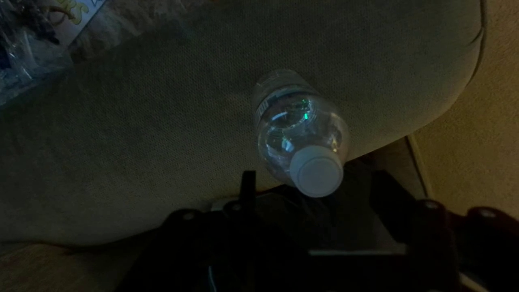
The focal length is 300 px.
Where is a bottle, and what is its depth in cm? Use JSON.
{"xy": [301, 128], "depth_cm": 18.8}
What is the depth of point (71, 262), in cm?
43.6
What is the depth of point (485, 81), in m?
1.053
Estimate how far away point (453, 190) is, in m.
1.186
